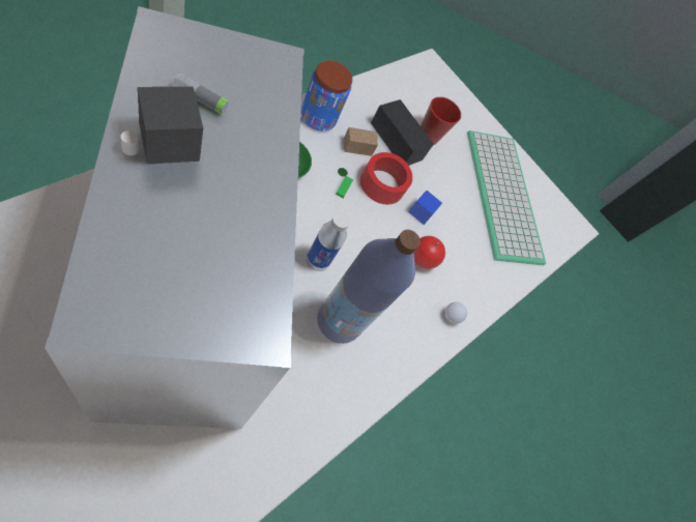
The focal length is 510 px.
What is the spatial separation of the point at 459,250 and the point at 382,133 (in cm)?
32.0

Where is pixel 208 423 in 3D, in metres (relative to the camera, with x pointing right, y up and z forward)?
(-0.206, -0.240, 0.760)

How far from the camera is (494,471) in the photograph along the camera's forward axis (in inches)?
73.62

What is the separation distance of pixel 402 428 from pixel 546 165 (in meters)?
1.67

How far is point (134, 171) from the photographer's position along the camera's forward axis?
0.55 meters

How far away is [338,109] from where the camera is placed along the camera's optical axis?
1081mm

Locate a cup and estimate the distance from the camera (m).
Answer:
(443, 112), 1.205 m

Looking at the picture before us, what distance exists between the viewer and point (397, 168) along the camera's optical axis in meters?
1.12

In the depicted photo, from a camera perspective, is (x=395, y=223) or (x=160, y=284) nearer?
(x=160, y=284)

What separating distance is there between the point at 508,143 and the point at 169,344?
106.0 centimetres

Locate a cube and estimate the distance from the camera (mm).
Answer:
(170, 124), 522 mm

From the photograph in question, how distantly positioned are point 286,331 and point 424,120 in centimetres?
80.9

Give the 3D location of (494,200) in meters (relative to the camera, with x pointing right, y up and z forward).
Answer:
(0.338, 0.140, 1.185)

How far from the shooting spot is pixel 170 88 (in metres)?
0.54

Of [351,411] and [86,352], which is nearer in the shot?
[86,352]

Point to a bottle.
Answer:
(369, 287)

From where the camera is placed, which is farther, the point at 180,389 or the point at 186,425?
the point at 186,425

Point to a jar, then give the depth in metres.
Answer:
[326,95], 1.038 metres

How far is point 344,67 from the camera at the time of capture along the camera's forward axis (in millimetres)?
1059

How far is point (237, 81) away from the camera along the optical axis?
652 millimetres

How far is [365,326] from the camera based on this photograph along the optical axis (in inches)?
33.75
